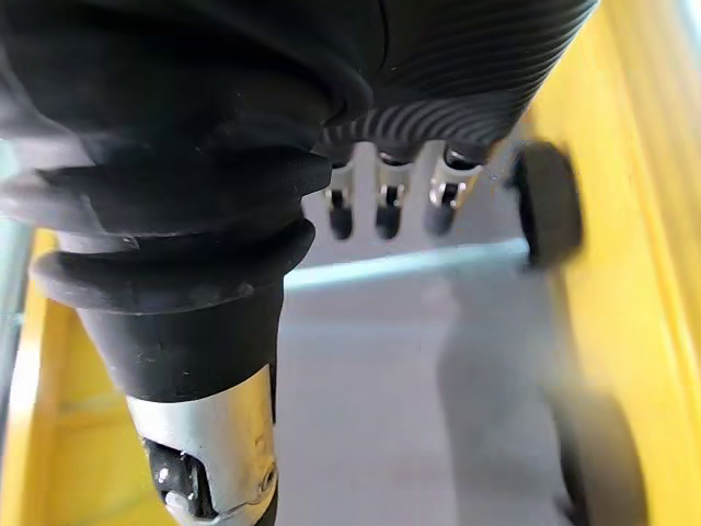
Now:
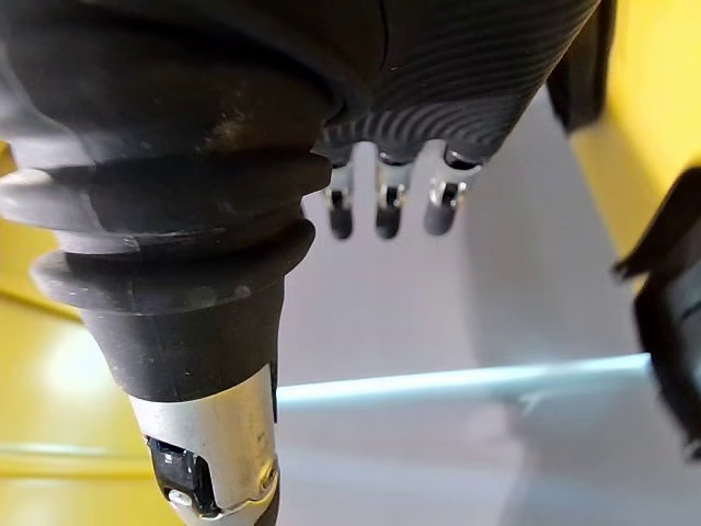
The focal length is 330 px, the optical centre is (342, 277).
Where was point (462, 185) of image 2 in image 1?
on the gripper
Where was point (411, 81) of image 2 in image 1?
on the gripper
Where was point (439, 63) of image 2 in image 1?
on the gripper
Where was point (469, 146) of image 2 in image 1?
on the gripper
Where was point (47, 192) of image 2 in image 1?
on the gripper
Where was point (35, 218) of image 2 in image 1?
on the gripper
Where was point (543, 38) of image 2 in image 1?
on the gripper
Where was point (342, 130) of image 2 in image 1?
on the gripper
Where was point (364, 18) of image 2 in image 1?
on the gripper
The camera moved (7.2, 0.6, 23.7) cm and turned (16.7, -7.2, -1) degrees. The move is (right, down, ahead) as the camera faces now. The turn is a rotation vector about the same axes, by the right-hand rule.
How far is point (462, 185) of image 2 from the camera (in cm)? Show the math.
In image 1: it moves with the camera, so can't triangulate
Depth: about 14.7 cm
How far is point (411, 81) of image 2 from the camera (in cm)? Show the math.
In image 1: it moves with the camera, so can't triangulate
Depth: about 7.1 cm
